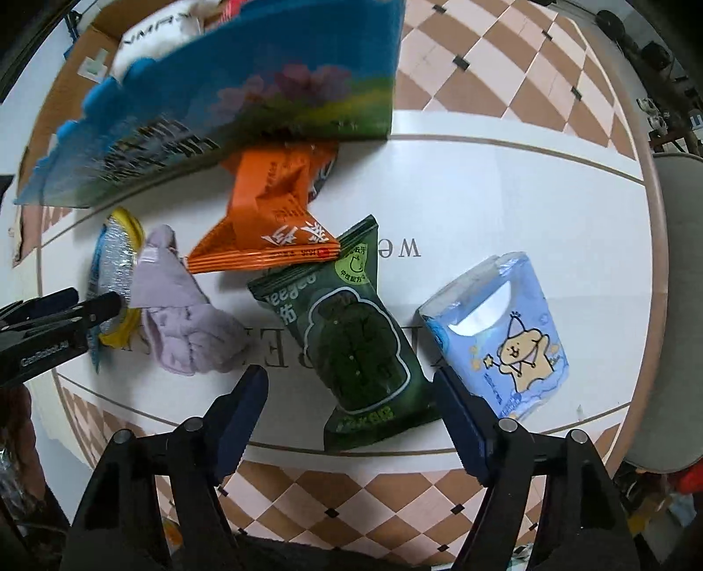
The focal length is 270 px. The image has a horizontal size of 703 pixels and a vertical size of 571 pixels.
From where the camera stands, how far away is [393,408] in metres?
0.133

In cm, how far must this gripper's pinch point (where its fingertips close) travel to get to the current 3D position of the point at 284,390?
7.8

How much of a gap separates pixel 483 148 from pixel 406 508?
0.973 ft

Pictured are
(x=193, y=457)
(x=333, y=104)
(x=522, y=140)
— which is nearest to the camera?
(x=193, y=457)

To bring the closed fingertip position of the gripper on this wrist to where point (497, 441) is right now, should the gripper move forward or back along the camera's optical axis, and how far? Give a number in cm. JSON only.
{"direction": "back", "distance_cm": 6.5}

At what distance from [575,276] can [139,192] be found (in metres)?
0.369

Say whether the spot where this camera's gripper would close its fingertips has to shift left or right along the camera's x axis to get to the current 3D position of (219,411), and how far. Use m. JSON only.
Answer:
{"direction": "left", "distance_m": 0.045}

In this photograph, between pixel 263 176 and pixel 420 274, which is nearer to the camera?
pixel 263 176

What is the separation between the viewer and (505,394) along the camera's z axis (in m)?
0.136

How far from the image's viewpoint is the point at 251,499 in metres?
0.206

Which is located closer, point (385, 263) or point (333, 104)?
point (333, 104)

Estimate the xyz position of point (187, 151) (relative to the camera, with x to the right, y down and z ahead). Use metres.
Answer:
(-0.116, -0.105, 0.149)

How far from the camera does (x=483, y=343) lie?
5.25 inches

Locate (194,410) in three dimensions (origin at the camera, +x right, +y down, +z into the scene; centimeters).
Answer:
(-13.8, 10.1, 19.8)

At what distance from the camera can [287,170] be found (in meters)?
0.126

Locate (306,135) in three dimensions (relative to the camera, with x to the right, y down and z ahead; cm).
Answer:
(-2.8, -10.6, 15.4)

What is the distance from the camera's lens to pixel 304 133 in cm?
15.0

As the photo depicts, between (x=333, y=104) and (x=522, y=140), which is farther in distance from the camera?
(x=522, y=140)

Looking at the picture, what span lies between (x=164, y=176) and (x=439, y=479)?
346mm

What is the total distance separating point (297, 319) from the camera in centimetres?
13.8

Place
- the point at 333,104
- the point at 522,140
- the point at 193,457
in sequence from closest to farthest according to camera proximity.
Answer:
1. the point at 193,457
2. the point at 333,104
3. the point at 522,140

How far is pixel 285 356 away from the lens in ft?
0.589

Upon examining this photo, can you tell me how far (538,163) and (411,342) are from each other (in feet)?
0.523

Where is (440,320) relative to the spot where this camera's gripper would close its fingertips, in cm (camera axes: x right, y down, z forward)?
(4.6, -2.5, 0.6)

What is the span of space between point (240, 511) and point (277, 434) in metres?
0.146

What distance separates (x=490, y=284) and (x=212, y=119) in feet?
0.589

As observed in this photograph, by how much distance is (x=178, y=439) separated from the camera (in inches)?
2.39
